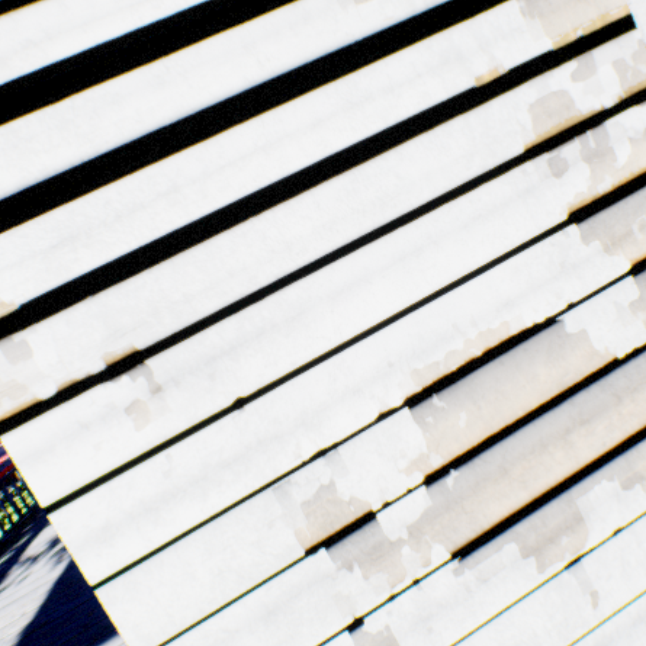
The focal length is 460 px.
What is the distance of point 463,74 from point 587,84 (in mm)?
393

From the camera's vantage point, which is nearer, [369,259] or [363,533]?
[369,259]

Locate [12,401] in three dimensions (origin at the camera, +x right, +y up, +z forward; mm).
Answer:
(-755, -184, 1197)

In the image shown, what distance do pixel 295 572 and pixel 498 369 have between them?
0.80 meters

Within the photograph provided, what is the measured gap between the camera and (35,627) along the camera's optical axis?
16.5 feet

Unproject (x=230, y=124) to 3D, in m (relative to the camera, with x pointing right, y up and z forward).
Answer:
(-0.24, 0.52, 1.17)

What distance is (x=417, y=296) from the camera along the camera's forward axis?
1.30 meters

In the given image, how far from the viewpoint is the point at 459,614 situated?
1440 millimetres

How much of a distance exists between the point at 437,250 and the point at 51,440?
1.11 m

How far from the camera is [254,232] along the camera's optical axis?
1217 mm

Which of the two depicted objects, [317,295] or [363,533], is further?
[363,533]

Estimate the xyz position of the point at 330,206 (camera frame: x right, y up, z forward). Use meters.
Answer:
(0.02, 0.32, 1.23)

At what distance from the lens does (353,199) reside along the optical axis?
4.07ft

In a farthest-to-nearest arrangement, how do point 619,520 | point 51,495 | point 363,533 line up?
point 619,520 > point 363,533 > point 51,495

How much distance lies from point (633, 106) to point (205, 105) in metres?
1.26

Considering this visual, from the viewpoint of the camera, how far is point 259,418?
4.21 ft

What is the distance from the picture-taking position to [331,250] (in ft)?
4.10

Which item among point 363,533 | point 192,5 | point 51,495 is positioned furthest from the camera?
point 363,533

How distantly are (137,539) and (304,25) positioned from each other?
4.62 feet

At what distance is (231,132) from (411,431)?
0.95 m

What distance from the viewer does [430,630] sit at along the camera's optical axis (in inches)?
56.4

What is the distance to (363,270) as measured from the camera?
1.27 m

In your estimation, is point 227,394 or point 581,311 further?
point 581,311
